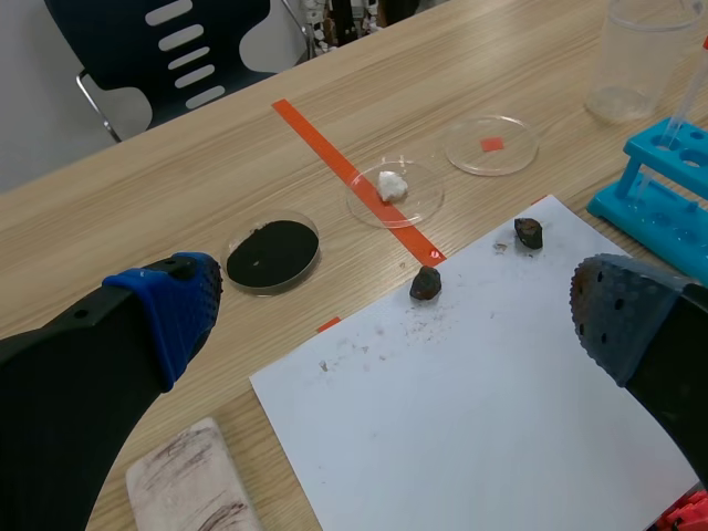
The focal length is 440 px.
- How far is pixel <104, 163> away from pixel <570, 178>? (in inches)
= 20.4
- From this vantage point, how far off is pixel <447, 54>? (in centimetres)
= 56.1
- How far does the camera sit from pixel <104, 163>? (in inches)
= 20.4
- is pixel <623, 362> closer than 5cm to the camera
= No.
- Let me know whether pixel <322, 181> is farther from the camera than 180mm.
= Yes.
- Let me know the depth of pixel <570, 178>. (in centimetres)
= 40.1
